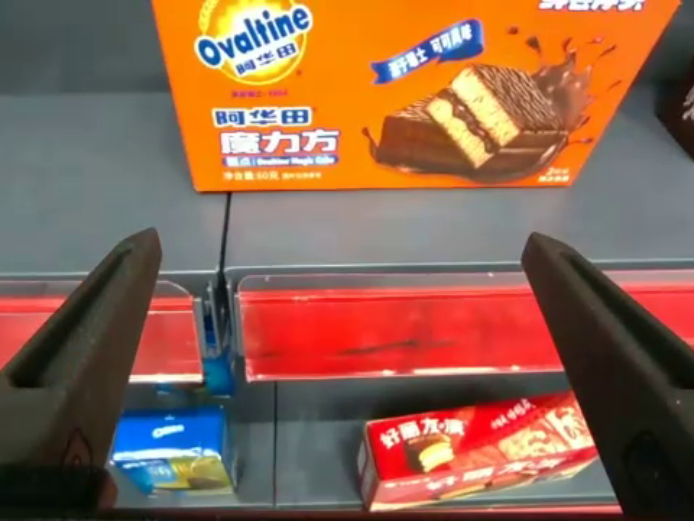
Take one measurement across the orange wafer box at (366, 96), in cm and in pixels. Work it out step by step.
Physical size ≈ 17.5 cm
Edges: (172, 96), (623, 96)
Size in pixels = 623 - 172 = 451 px
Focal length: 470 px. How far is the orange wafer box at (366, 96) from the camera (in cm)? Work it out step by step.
Distance = focal length × physical size / size in pixels = 470 × 17.5 / 451 = 18.2 cm
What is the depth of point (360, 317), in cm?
18.6
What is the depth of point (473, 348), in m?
0.196
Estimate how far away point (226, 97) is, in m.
0.179
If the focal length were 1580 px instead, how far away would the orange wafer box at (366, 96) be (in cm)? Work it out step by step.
Distance = focal length × physical size / size in pixels = 1580 × 17.5 / 451 = 61.3 cm
